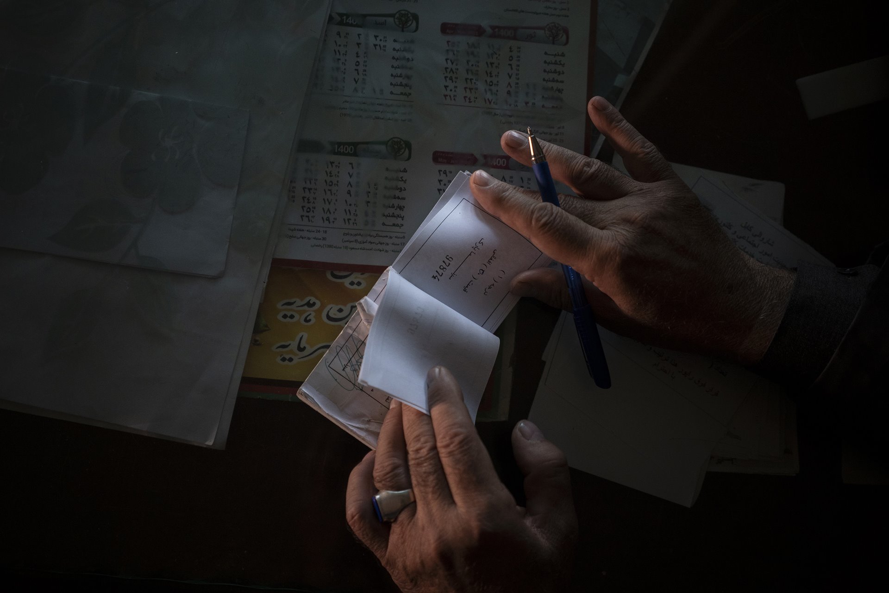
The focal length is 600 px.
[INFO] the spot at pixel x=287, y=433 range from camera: 32.3 cm.
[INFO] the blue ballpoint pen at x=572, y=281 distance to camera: 31.2 cm.
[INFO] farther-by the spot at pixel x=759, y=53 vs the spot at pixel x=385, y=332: 7.8 cm.
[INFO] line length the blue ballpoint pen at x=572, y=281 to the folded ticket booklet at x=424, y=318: 8.2 cm.
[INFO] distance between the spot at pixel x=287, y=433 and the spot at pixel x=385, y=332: 8.9 cm.
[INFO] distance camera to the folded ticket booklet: 29.3 cm.
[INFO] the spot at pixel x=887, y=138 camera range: 35.6 cm.
